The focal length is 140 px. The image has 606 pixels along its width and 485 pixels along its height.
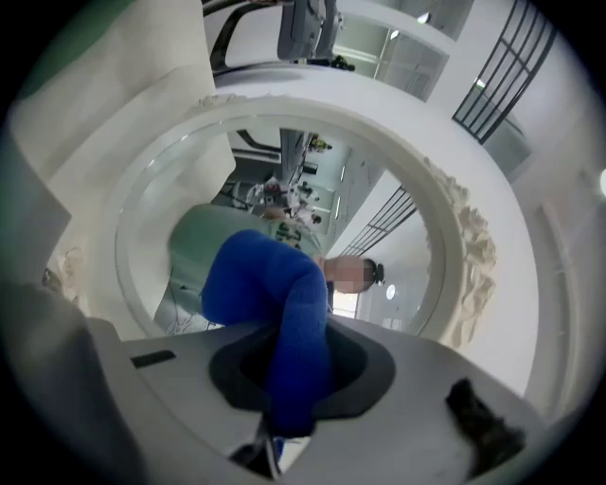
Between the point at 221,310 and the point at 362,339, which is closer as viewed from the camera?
the point at 362,339

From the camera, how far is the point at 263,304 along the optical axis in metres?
0.104

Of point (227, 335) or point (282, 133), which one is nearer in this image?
point (227, 335)

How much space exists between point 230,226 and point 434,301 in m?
0.642

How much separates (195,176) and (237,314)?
2.184 feet

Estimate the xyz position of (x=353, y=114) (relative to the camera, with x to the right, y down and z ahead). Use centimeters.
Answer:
(10.5, -27.9, 23.9)

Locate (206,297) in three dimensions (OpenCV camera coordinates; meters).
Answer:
(-0.082, 0.046, 0.103)

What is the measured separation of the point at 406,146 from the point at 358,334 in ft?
1.061

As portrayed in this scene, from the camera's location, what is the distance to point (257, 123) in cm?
27.8

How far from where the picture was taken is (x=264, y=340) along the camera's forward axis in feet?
0.237

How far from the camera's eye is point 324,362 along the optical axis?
0.216ft

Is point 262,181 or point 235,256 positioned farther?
point 262,181

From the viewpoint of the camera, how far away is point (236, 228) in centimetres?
55.6

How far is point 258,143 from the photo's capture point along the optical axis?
2.427 feet

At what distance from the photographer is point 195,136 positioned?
240 mm

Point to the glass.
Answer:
(284,170)

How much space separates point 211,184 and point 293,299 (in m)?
0.779

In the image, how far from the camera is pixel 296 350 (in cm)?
6.9
